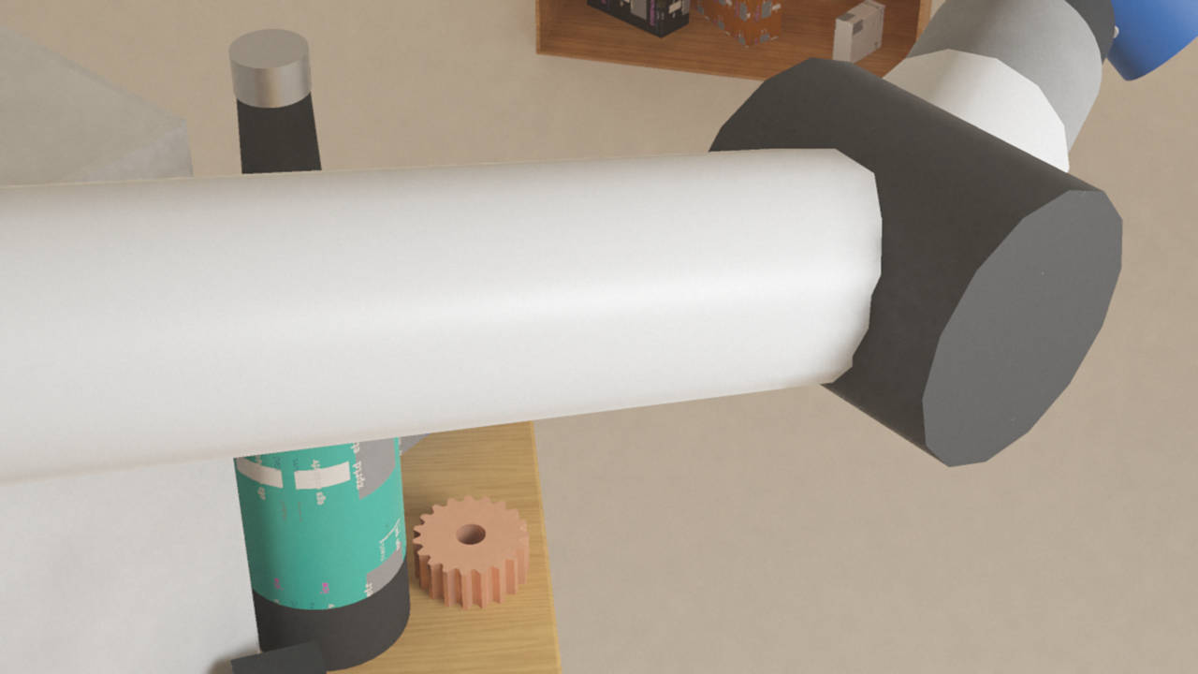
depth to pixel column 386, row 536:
89.7 cm
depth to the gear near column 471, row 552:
95.3 cm
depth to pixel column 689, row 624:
206.9 cm
